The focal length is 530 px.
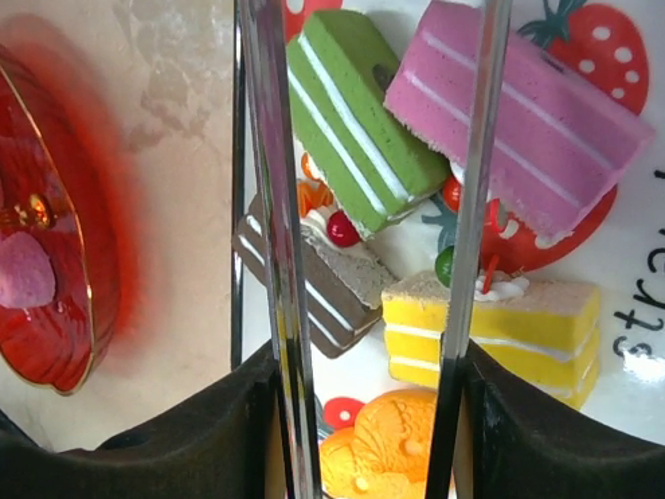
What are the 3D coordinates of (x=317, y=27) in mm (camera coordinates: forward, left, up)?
(162, 4, 66)

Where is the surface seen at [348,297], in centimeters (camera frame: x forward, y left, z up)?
(18.7, -0.6, -1.7)

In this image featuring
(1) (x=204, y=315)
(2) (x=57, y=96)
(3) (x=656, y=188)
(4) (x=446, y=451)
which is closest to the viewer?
(4) (x=446, y=451)

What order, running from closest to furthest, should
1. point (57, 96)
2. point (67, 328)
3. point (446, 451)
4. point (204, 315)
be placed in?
point (446, 451) < point (204, 315) < point (57, 96) < point (67, 328)

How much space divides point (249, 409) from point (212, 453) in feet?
0.07

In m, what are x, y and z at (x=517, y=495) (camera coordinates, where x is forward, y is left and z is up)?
(0.065, -0.024, -0.032)

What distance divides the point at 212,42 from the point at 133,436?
198 millimetres

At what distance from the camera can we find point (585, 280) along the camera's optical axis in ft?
0.52

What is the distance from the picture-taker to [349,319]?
189 millimetres

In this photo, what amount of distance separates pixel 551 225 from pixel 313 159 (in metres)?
0.08

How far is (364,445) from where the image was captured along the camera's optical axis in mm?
204

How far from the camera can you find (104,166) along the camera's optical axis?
316 mm

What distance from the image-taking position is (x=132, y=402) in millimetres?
387

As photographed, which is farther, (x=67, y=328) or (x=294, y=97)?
(x=67, y=328)

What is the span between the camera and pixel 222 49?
0.23 m

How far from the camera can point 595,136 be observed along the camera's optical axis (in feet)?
0.40

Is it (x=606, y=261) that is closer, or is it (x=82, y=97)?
(x=606, y=261)

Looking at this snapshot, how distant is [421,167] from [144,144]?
183 millimetres

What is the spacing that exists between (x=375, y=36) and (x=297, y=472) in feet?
0.44

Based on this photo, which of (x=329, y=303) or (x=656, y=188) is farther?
(x=329, y=303)

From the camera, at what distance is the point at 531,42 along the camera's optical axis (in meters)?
0.14

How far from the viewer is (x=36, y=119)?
27.0 cm

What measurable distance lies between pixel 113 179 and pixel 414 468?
23.1cm
